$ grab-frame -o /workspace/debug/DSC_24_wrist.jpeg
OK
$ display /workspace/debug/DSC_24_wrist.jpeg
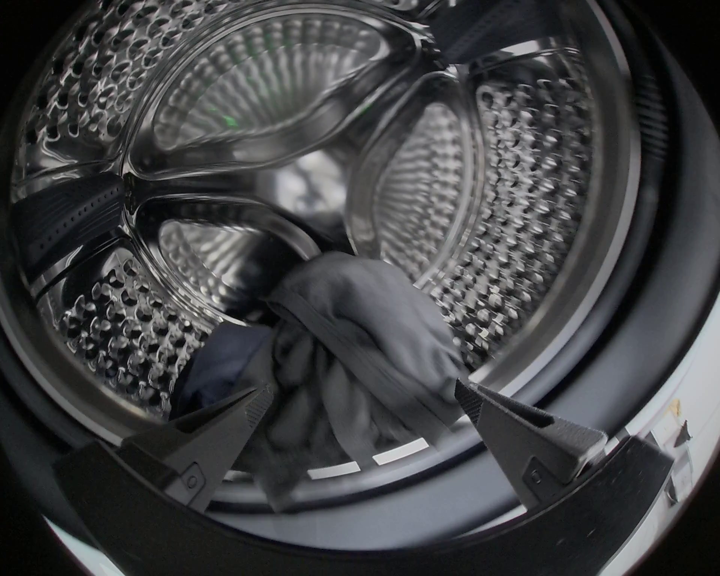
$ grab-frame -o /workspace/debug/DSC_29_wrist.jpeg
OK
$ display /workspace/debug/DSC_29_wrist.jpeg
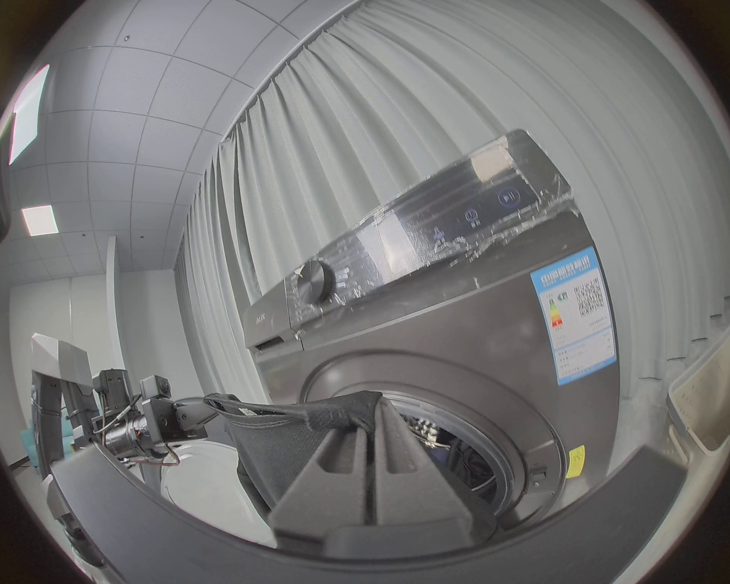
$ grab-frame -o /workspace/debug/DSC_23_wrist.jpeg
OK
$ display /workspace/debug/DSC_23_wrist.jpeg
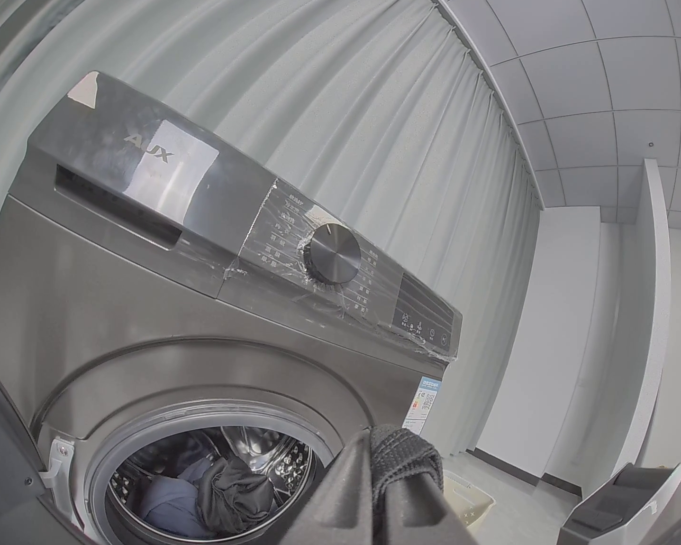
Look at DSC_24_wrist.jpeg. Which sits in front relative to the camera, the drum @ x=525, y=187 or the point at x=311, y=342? the point at x=311, y=342
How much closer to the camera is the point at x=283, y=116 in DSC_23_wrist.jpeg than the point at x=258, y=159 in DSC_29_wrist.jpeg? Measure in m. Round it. 0.43 m
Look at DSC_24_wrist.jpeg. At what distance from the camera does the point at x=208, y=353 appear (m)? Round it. about 0.13 m
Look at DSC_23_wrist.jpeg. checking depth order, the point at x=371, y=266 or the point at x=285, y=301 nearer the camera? the point at x=285, y=301
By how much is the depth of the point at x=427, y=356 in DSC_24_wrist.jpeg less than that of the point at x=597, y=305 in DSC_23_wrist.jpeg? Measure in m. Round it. 1.52 m
